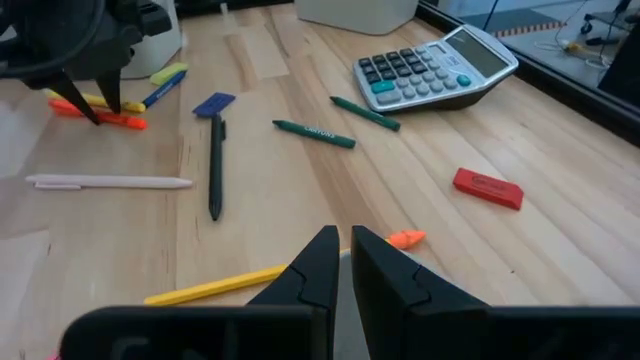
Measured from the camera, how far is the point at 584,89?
0.320 meters

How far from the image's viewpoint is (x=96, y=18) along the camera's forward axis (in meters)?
0.242

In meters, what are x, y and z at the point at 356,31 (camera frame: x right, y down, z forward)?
(0.059, -0.238, 0.503)

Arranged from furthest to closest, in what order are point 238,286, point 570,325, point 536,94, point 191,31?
point 191,31, point 536,94, point 238,286, point 570,325

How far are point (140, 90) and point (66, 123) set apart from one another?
0.285ft

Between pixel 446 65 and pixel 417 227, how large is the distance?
21.4 centimetres

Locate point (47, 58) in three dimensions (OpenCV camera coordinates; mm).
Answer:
(-204, -94, 240)

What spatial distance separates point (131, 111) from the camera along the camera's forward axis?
35.6 cm

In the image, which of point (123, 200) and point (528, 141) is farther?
point (528, 141)

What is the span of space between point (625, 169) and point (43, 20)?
1.540ft

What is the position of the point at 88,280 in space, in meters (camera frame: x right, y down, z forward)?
(-0.149, 0.063, 0.207)

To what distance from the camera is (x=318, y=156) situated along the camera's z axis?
289 millimetres

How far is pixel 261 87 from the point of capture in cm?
38.5

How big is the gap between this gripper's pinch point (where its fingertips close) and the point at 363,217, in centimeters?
12.9

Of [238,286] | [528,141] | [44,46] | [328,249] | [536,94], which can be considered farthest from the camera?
[536,94]

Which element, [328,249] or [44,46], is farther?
[44,46]

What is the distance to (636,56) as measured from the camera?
66.00 inches

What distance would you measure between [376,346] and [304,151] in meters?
0.224

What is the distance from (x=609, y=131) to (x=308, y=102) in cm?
29.2

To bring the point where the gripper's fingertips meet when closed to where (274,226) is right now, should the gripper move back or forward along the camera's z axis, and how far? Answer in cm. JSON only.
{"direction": "forward", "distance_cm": 12.4}

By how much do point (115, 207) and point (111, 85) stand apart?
5.74 inches

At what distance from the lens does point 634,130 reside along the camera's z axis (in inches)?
11.08

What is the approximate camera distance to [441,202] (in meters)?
0.244

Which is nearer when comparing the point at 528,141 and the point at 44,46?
the point at 44,46

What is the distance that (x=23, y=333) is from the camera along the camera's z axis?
184mm

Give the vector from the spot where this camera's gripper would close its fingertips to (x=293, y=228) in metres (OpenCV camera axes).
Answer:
(-0.029, 0.014, 0.122)

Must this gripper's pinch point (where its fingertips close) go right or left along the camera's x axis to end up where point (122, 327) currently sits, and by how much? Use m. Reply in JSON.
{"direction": "left", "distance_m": 0.031}
